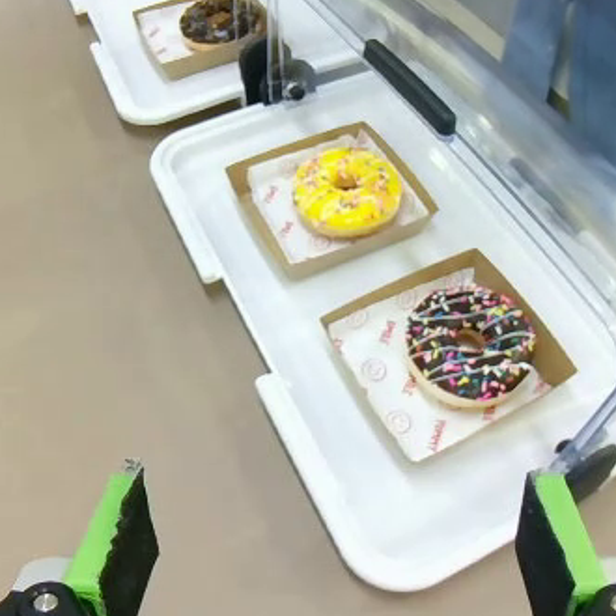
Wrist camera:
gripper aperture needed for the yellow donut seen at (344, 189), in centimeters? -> I'd say 8.9 centimeters.
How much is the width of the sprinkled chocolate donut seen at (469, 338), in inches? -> Roughly 3.6 inches.
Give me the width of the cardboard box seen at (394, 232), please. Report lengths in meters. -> Around 0.145 meters, I'd say.
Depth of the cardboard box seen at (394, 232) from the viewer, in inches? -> Approximately 21.4 inches.
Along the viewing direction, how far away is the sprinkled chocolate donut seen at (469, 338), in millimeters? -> 459 millimeters, roughly.
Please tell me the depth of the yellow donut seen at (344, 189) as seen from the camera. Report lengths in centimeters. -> Approximately 56.4 centimeters.
